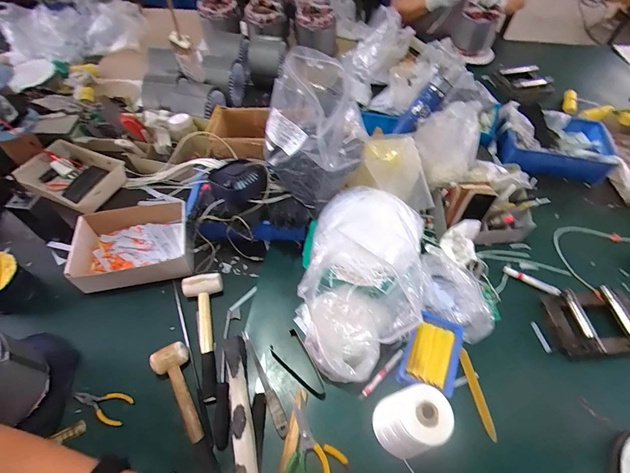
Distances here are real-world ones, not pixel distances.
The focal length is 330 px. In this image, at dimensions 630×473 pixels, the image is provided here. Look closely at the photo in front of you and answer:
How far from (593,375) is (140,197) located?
1.157 metres

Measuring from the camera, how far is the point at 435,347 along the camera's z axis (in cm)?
66.9

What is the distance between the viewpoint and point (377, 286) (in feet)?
2.318

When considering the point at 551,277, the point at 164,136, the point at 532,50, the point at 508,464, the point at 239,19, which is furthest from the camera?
the point at 532,50

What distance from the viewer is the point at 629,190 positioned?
94.6cm

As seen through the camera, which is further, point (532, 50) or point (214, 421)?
point (532, 50)

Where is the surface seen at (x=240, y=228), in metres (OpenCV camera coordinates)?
(-0.169, -0.018, 0.751)

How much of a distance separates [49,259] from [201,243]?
37.3 centimetres

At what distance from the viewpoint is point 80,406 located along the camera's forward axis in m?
0.631

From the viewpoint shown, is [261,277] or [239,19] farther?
[239,19]

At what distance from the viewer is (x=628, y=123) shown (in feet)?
3.694

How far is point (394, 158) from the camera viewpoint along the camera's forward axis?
78.6 centimetres

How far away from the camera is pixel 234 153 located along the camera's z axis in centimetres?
88.1

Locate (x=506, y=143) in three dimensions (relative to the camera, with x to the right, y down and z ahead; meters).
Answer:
(0.598, -0.290, 1.034)

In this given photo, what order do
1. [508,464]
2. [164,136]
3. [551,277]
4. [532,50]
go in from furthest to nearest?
[532,50] > [164,136] > [551,277] > [508,464]

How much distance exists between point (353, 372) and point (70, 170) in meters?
0.983

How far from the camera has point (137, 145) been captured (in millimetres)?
921

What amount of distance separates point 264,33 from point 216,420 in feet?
4.062

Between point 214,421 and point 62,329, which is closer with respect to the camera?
point 214,421

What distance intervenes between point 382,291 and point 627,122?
1.139 meters

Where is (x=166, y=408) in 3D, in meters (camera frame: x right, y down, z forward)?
(-0.286, 0.331, 0.637)

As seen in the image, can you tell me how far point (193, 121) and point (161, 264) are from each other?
0.445 m

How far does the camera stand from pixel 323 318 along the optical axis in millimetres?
662
